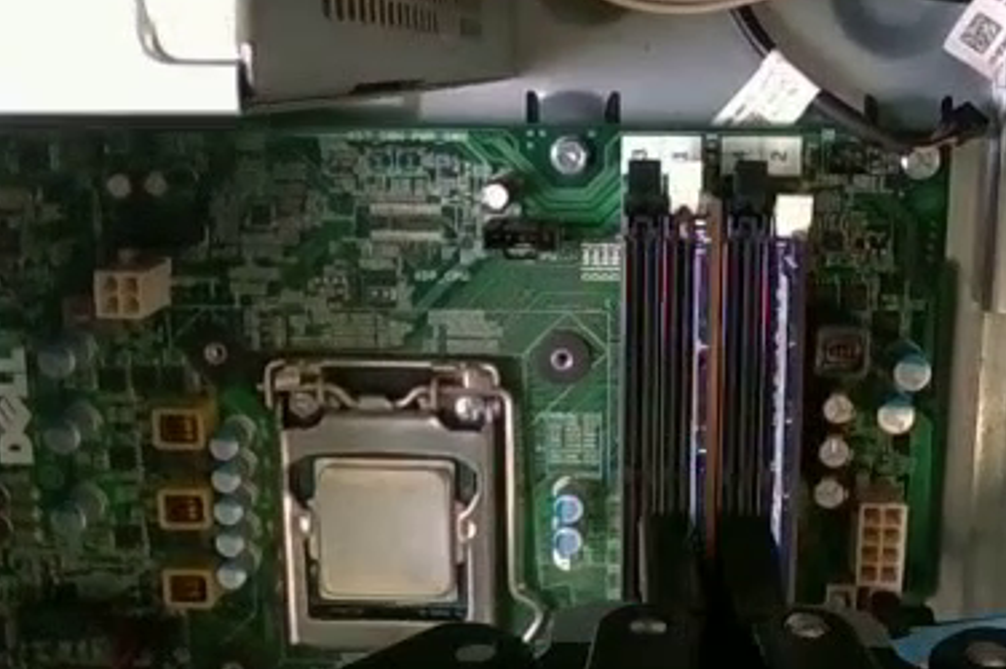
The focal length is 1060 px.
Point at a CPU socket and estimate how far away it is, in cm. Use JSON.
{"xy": [397, 445], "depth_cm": 22.4}
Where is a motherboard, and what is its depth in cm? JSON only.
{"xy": [167, 418], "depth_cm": 22.4}
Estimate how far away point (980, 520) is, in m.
0.25
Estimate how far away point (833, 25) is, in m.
0.22
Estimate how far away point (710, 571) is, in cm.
14.5
